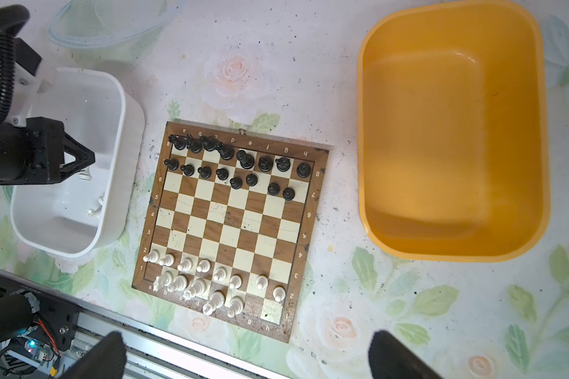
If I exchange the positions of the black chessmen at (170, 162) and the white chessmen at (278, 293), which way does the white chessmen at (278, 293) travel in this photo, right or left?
Left
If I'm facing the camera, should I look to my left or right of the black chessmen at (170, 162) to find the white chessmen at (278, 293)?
Left
